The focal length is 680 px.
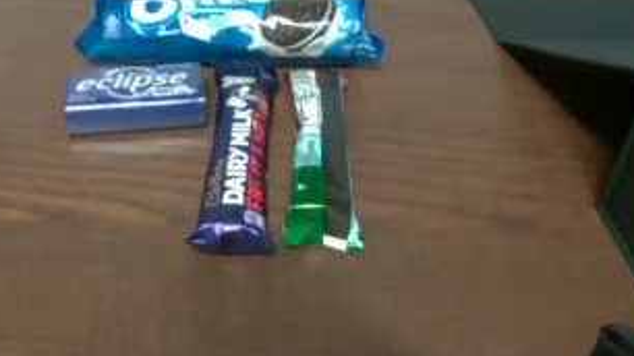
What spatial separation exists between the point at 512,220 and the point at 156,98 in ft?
0.653

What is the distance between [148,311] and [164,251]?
1.37 inches

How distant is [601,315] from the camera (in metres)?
0.311

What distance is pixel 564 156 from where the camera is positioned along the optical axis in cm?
39.1

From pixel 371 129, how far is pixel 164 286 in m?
0.157

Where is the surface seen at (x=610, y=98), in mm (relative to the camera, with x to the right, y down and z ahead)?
(185, -52, 437)

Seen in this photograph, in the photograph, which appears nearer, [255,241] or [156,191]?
[255,241]

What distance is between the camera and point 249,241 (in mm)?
312

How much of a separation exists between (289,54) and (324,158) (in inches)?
3.76

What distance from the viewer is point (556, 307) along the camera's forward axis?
12.30 inches

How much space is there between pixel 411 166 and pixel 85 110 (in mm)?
182

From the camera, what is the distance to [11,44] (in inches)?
17.28

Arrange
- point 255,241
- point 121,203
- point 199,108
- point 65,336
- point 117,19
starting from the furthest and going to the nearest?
point 117,19 > point 199,108 > point 121,203 > point 255,241 > point 65,336

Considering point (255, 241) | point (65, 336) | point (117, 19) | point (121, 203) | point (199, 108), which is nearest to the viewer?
point (65, 336)

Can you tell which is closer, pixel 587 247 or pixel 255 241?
pixel 255 241

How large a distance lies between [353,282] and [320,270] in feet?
0.053

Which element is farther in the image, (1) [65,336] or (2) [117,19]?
(2) [117,19]

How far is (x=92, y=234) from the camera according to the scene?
12.63 inches

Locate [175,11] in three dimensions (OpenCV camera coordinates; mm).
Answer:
(-88, -103, 403)

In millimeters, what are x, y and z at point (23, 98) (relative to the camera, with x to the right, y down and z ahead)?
(-179, -48, 395)

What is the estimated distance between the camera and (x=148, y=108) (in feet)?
1.202

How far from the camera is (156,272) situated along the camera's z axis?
30.8 cm

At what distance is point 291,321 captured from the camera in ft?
0.967
